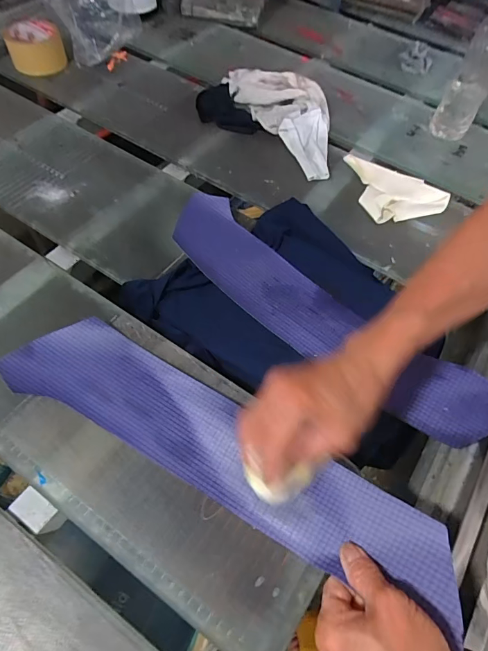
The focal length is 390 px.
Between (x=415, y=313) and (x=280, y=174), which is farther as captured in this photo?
(x=280, y=174)

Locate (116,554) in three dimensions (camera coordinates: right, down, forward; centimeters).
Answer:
(-11.0, 19.7, 31.7)

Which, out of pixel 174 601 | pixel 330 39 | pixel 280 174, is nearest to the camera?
pixel 174 601

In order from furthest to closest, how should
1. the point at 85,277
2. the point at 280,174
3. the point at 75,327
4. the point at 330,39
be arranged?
the point at 330,39
the point at 280,174
the point at 85,277
the point at 75,327

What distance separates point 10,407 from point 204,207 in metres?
0.34

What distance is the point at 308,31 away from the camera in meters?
0.86

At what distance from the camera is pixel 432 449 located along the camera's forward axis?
1.349 feet

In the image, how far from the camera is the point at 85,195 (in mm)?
548

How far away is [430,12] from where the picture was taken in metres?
0.87

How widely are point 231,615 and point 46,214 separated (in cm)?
51.4

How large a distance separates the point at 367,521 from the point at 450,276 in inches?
8.30

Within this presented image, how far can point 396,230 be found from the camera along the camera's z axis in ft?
1.80

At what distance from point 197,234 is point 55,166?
0.861ft

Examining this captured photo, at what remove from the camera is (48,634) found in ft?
0.92

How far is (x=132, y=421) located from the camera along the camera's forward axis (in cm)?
37.7

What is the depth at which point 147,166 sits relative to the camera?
23.44 inches

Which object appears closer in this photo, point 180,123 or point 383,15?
point 180,123

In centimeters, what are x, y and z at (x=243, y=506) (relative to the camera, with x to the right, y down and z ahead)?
(-0.1, 16.3, 33.7)

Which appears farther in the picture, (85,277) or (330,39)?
(330,39)

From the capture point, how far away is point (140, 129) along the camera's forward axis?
0.64m

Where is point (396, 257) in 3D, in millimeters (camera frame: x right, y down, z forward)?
(200, -88, 521)

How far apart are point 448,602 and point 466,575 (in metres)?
0.06

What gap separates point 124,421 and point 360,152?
0.54 m
